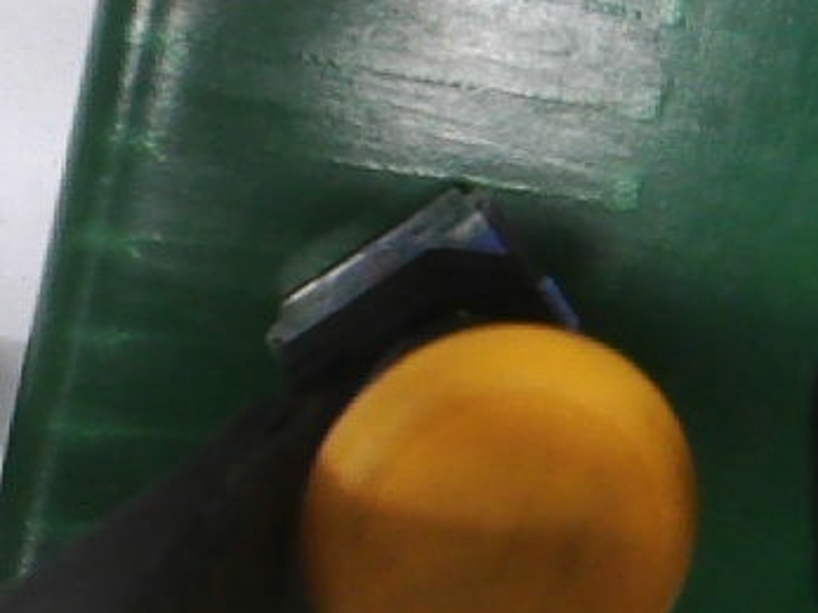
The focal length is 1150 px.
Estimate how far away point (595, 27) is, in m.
0.180
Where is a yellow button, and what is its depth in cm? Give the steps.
Pixel: (500, 515)
Opposite edges: (305, 524), (694, 524)
Span in the image = 694 - 305 = 389 px
True span ~ 3.6 cm
Depth = focal length * true span / span in the image = 1150 * 3.6 / 389 = 10.6 cm
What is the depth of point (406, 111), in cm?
17.6
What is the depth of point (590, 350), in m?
0.111
